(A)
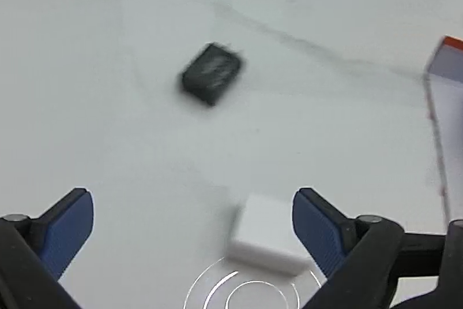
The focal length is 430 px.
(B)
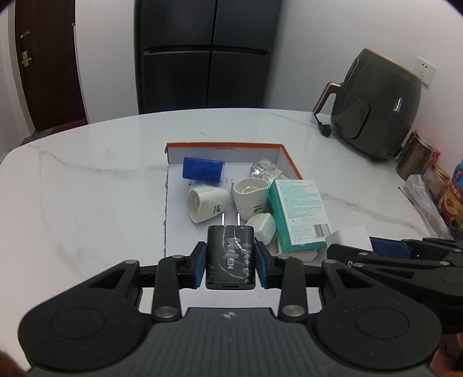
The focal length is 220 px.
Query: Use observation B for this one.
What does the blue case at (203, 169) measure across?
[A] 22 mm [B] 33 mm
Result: B
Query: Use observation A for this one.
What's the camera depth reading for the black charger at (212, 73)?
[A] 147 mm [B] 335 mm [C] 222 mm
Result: B
